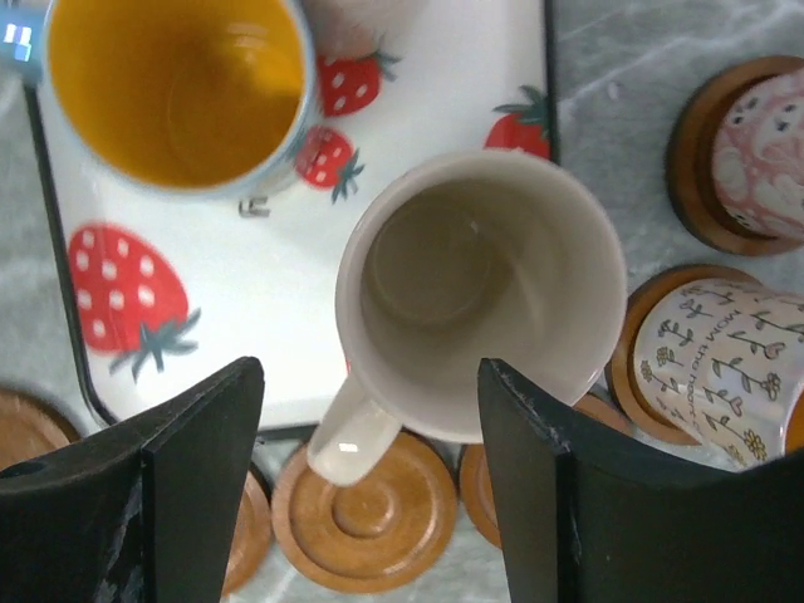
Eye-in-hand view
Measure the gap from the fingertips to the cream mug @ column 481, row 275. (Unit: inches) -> About 6.4 in
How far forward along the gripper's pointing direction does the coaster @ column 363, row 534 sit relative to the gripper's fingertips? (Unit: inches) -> About 0.8 in
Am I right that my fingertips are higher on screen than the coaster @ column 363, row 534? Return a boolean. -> True
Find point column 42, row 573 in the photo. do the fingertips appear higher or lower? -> Higher
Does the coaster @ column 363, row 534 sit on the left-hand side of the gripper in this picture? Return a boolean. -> True
